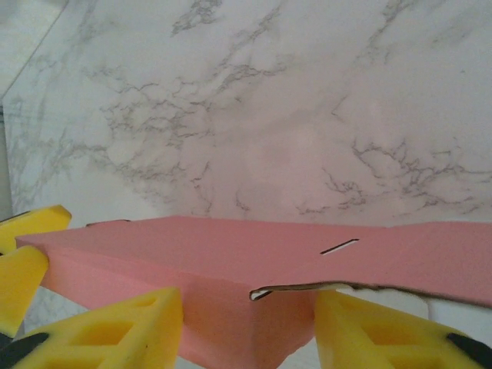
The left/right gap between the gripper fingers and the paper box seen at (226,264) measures 0.8 cm left.
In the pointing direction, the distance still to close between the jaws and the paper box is 2.0 cm.
